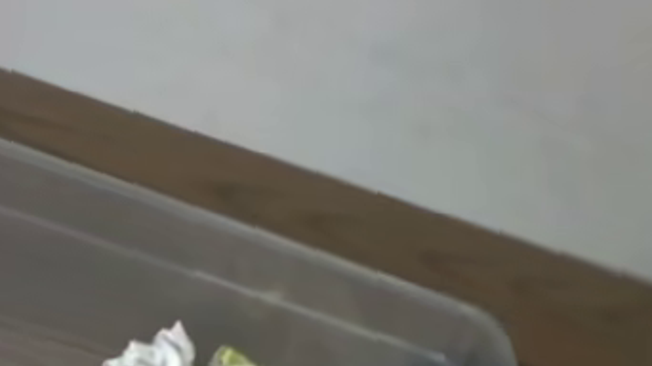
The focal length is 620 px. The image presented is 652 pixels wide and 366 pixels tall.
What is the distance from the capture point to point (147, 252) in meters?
0.312

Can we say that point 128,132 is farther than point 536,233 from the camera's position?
No

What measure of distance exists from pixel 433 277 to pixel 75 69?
385 millimetres

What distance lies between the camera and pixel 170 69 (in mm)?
601

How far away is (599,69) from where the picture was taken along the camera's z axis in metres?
0.590

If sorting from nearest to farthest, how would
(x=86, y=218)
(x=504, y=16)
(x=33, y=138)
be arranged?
1. (x=86, y=218)
2. (x=33, y=138)
3. (x=504, y=16)

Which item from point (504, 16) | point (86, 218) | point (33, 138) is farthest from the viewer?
point (504, 16)

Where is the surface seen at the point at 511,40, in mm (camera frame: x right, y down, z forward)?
(178, -136, 581)

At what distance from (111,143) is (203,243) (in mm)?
276

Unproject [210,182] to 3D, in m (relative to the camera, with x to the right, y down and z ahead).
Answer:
(-0.098, -0.001, 0.547)

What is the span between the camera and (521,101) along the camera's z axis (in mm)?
606

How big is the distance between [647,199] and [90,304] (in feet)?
1.876

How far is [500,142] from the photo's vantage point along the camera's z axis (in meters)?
0.623

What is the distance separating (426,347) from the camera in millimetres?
320

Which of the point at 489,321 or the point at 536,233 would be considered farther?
the point at 536,233

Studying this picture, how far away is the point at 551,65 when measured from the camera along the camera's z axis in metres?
0.590

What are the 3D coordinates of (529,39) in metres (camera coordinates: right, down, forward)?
(0.195, -0.138, 0.580)

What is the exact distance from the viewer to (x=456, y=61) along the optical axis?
1.938ft

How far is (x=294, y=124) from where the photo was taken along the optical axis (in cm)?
62.0

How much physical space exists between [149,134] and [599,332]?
1.483 feet

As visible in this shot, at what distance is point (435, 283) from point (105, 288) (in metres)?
0.288

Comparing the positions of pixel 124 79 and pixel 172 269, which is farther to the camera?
pixel 124 79

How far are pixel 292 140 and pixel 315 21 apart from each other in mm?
119
